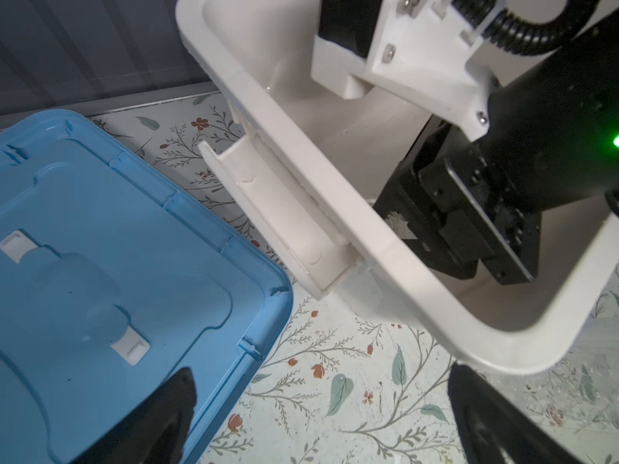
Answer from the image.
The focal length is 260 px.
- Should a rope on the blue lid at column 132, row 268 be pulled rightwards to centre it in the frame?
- yes
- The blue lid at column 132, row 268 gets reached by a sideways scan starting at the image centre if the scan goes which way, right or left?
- left
